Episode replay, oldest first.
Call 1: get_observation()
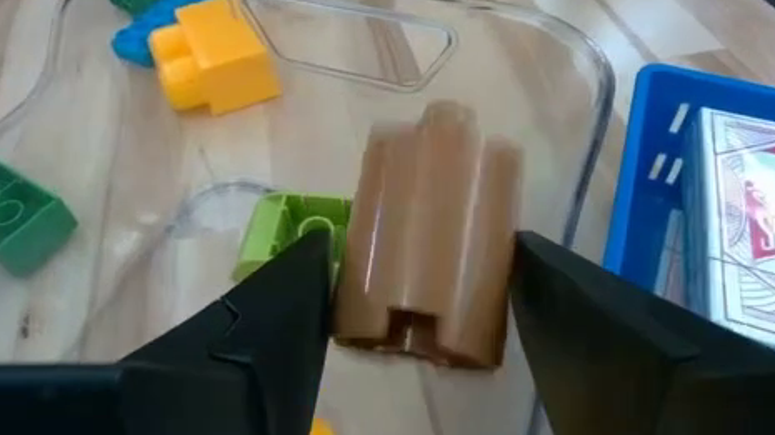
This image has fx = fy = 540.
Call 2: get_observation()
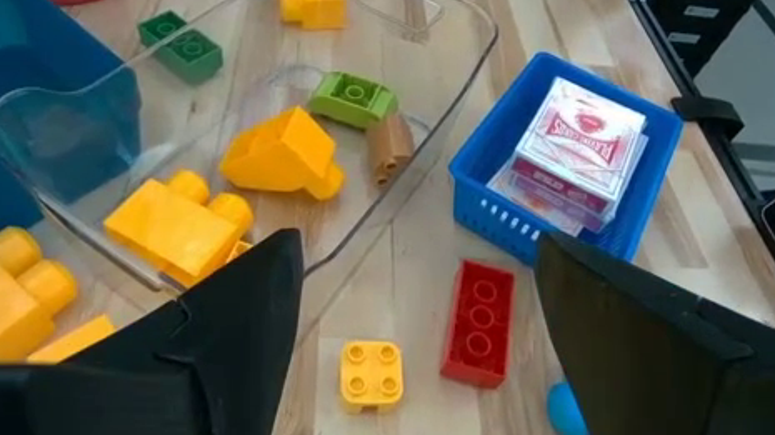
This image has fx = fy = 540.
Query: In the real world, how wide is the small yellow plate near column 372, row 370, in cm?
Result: 3.2 cm
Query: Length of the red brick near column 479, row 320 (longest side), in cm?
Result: 6.7 cm
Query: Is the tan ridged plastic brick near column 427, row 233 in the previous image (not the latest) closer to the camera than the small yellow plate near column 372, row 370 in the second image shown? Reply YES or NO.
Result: YES
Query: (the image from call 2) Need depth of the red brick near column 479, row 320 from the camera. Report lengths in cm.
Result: 30.4 cm
